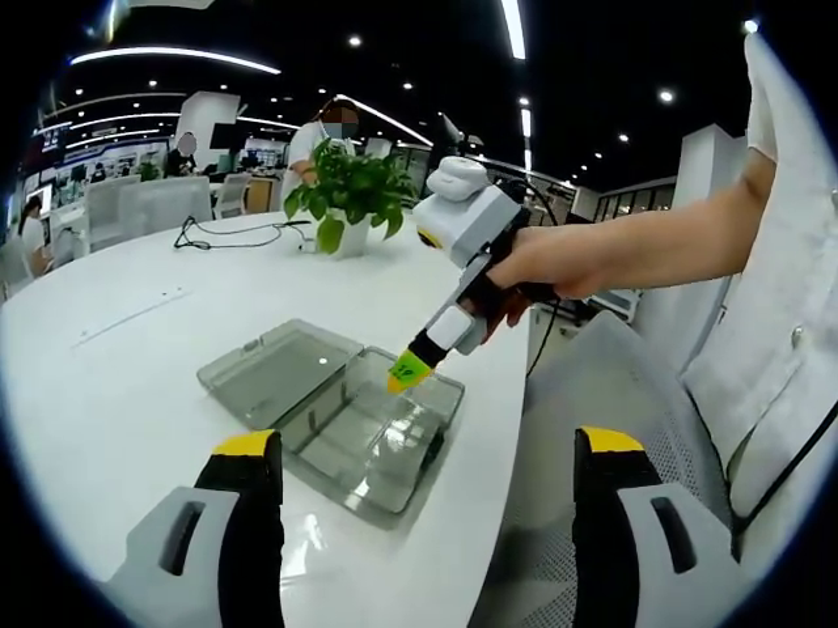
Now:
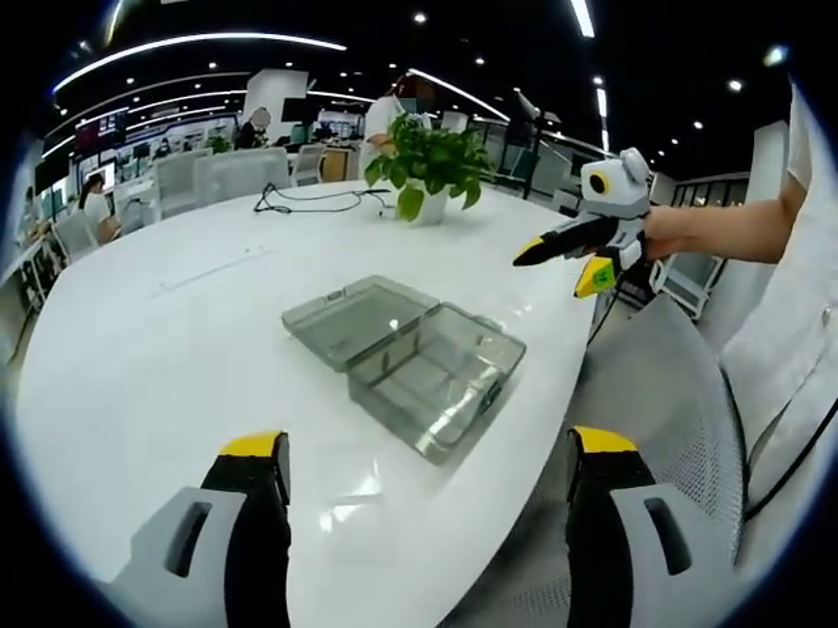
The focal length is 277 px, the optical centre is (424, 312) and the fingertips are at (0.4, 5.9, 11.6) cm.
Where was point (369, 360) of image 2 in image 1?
[295, 420]
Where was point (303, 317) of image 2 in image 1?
[219, 373]
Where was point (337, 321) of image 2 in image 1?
[256, 375]
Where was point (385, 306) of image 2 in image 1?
[307, 355]
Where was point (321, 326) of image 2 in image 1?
[239, 382]
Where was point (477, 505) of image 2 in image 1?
[440, 564]
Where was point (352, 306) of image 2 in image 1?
[272, 357]
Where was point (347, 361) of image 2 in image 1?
[272, 424]
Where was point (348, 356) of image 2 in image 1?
[273, 418]
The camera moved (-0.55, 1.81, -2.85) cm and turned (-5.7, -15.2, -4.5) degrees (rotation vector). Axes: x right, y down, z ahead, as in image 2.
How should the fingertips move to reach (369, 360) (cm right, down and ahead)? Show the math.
Same point in image 1: (295, 420)
Lens distortion: too large to triangulate
Depth ~ 26.0 cm
Right of the camera ~ -5.3 cm
Down from the camera ~ 4.6 cm
Offset = (right, down, depth) - fingertips = (-5.3, 4.6, 26.0) - (0.4, 5.9, 11.6) = (-5.7, -1.3, 14.4) cm
Between the fingers? no
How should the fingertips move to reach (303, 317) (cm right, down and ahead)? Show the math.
Same point in image 1: (219, 373)
Lens distortion: too large to triangulate
Depth ~ 30.1 cm
Right of the camera ~ -14.2 cm
Down from the camera ~ 0.5 cm
Offset = (right, down, depth) - fingertips = (-14.2, 0.5, 30.1) - (0.4, 5.9, 11.6) = (-14.6, -5.4, 18.5) cm
Between the fingers? no
